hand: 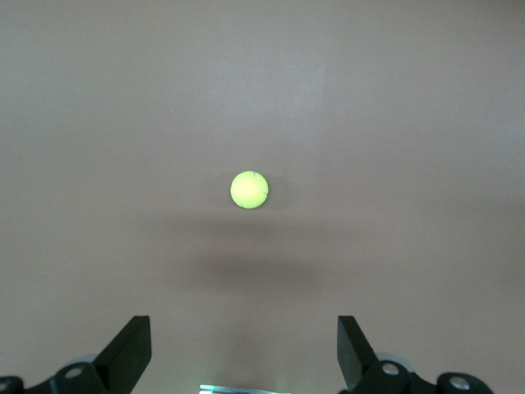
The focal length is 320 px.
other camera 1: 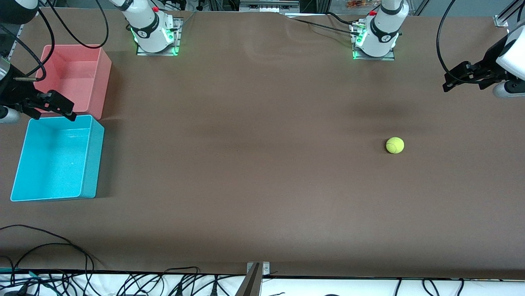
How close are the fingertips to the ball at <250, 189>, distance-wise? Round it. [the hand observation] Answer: around 40 centimeters
